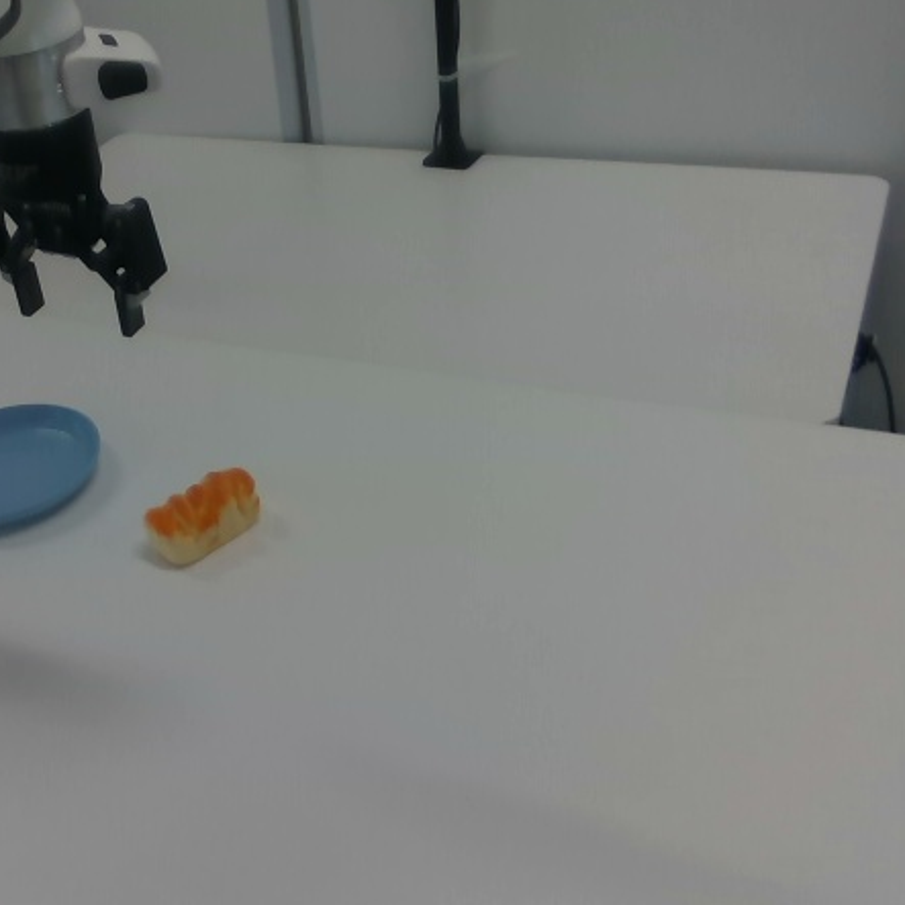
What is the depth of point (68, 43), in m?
0.779
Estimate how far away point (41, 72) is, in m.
0.773
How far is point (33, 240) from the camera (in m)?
0.884
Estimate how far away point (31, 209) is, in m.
0.867
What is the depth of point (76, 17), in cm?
79.0
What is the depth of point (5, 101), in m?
0.779
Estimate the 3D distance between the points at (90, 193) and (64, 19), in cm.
11.8
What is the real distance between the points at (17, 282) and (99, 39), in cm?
19.9
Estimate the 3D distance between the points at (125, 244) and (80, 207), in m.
0.040
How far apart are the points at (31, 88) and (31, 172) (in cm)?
6.0
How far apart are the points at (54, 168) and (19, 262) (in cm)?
11.1
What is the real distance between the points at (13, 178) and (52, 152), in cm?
3.4
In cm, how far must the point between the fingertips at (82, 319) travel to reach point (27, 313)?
4.4
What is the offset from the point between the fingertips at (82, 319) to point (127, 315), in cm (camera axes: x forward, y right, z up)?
-3.8, 3.8, 0.0
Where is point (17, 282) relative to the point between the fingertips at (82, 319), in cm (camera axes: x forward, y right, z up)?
-0.6, -4.8, 2.7
